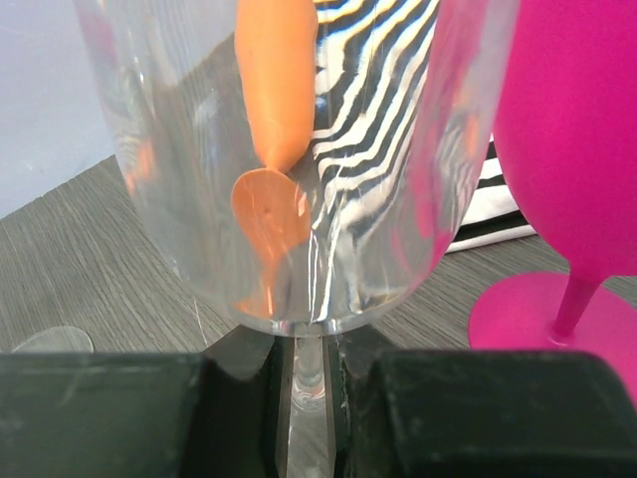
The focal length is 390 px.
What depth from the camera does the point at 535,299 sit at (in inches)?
7.30

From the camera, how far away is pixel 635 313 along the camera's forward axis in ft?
0.565

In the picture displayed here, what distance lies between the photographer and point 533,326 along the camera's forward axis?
0.579 ft

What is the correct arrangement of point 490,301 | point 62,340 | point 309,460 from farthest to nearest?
point 62,340, point 490,301, point 309,460

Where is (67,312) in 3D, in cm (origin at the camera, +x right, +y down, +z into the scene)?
(-15.8, 4.4, 24.9)

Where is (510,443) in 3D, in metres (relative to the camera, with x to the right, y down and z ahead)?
(0.015, 0.015, 0.029)

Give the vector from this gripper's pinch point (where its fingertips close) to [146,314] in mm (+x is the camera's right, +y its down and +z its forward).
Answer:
(-98, 25, 85)

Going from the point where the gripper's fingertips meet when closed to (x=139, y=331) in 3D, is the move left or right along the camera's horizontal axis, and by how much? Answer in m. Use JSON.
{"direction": "left", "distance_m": 0.099}

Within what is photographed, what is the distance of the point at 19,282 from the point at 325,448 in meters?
0.255

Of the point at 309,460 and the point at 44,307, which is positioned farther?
the point at 44,307

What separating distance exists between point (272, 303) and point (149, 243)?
0.229m

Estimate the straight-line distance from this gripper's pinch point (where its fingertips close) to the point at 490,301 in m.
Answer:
0.098

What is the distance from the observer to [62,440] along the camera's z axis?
3.0cm

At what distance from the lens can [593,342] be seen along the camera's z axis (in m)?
0.167

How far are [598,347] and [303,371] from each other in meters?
0.130

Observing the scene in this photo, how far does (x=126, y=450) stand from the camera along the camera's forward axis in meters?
0.029

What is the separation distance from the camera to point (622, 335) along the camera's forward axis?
0.167 meters

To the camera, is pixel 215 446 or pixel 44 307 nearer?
pixel 215 446

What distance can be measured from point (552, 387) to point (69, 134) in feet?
1.565

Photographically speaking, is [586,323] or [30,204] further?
[30,204]

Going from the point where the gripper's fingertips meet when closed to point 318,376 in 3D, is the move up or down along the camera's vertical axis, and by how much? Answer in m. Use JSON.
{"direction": "down", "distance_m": 0.045}

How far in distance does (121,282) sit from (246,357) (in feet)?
0.700

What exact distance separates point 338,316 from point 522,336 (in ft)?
0.434

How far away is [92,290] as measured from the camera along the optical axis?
258 mm

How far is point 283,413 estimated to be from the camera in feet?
0.265

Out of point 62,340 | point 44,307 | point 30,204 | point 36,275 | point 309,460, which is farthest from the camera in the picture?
point 30,204

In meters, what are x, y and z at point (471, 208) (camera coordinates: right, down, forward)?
(0.088, -0.019, 0.217)
